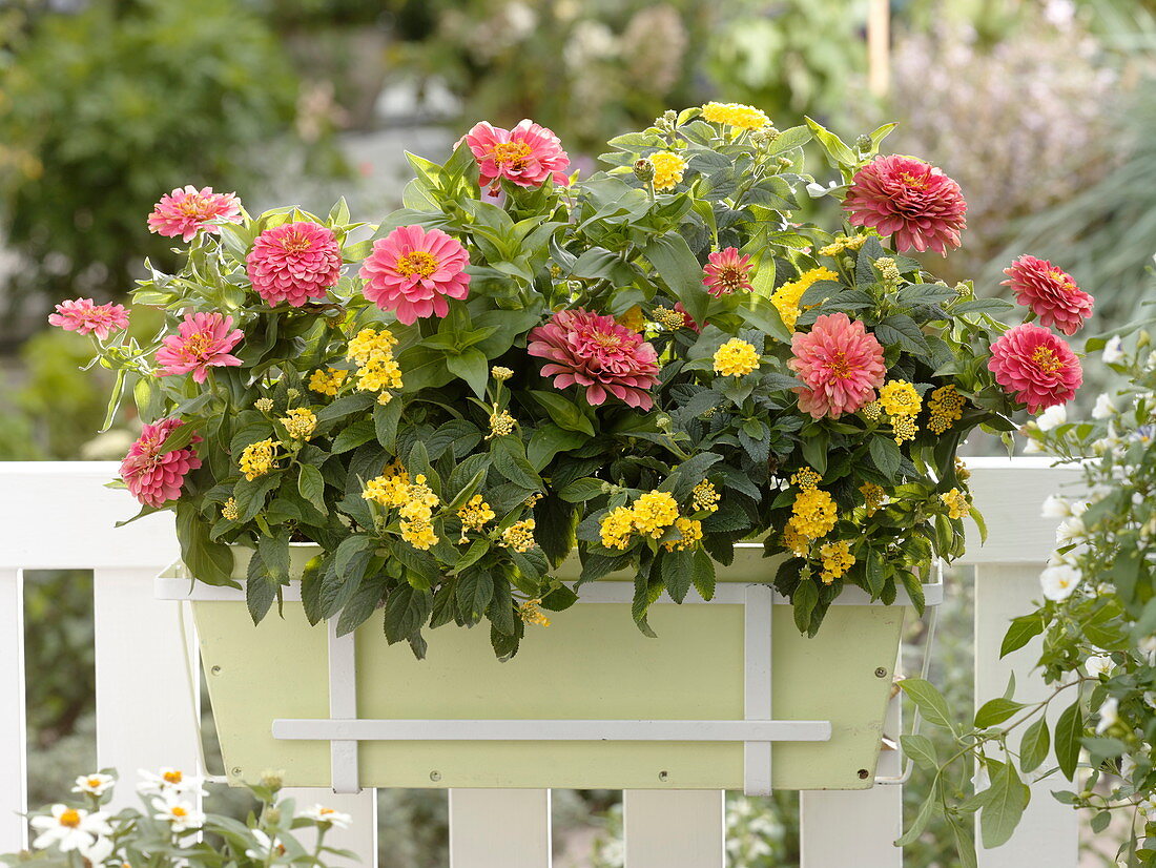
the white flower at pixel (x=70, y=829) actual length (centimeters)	4.5
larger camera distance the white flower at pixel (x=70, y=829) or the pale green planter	pale green planter
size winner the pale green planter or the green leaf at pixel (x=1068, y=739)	pale green planter
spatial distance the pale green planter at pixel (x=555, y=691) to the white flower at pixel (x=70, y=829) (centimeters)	34.5
